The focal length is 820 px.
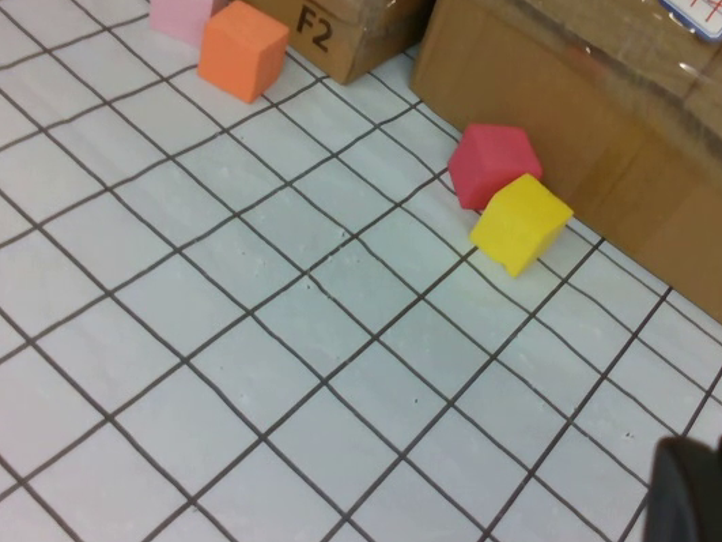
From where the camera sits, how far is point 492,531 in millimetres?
349

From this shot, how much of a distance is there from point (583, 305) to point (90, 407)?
259mm

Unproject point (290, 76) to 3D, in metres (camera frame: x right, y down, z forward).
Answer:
(-0.042, -0.115, 0.493)

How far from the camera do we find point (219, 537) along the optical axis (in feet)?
1.03

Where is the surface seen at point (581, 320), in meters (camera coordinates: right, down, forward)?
(0.118, 0.027, 0.440)

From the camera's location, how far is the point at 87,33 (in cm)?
46.6

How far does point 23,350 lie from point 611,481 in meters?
0.26

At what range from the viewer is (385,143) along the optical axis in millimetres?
482

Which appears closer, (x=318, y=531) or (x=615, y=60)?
(x=318, y=531)

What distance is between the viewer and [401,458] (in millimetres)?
357

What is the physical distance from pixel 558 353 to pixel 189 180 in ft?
0.68

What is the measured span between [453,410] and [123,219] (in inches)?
7.03

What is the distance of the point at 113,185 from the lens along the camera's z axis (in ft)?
1.33

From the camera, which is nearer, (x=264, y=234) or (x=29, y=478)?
(x=29, y=478)

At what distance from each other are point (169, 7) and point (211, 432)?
25.6 centimetres

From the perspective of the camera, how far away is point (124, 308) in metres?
0.36

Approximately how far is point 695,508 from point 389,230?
0.35 metres

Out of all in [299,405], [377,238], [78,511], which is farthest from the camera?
[377,238]

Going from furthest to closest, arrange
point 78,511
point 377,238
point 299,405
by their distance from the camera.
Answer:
point 377,238, point 299,405, point 78,511

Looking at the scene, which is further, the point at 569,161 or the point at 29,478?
the point at 569,161

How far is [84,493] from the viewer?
1.022 feet

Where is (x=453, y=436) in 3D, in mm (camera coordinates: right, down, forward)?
(42, 75, 372)

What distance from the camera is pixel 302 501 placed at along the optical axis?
1.090 feet
